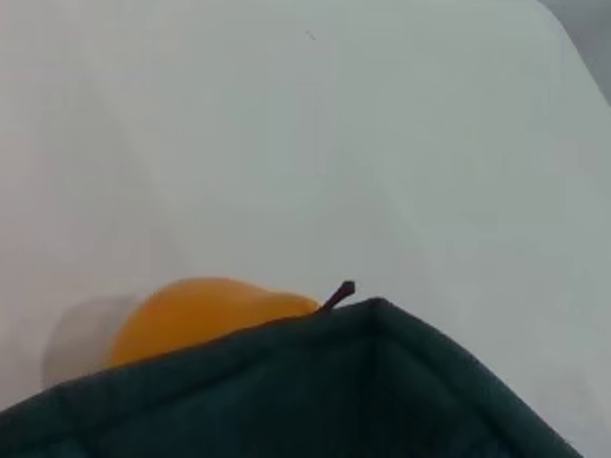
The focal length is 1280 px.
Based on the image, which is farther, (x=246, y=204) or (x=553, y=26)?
(x=553, y=26)

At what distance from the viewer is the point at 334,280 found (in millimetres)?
576

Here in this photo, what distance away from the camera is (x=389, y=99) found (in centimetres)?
69.2

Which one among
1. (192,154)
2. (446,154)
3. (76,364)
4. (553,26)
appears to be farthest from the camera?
(553,26)

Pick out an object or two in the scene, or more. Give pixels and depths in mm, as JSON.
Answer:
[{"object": "pear", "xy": [190, 314], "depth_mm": 419}]

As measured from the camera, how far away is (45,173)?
484mm

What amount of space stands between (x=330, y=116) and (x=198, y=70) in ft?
0.280

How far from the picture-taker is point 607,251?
79.0cm

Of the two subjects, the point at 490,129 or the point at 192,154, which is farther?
the point at 490,129

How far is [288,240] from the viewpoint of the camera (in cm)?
56.8

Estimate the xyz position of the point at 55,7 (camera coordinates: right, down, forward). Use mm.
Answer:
(-102, -92, 535)

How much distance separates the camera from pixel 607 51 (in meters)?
1.118

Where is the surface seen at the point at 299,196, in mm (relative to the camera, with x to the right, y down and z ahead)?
(-3, -15, 589)

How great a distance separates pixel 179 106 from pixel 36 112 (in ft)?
0.260

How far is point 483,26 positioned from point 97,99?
37.2cm

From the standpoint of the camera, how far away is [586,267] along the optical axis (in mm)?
758

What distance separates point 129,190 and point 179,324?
110 millimetres

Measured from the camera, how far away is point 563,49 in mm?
902
